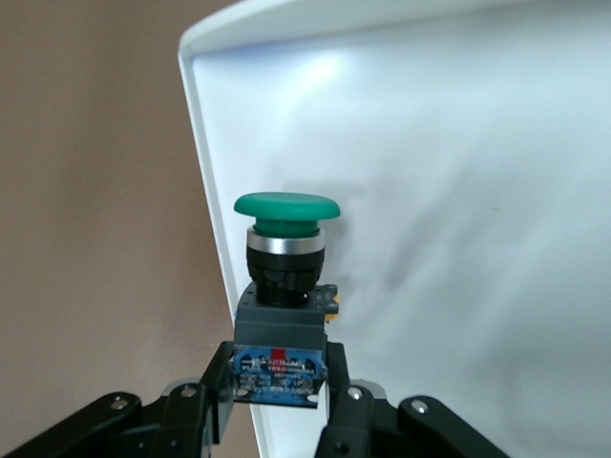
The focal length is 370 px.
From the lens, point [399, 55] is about 16.4 centimetres away.
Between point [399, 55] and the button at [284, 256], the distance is 10.4 centimetres.
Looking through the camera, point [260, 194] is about 14.9 centimetres away.
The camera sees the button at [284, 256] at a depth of 13.5 centimetres.
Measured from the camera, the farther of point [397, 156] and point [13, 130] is point [13, 130].
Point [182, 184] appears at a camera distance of 25.6 centimetres.
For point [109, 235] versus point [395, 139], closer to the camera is point [395, 139].
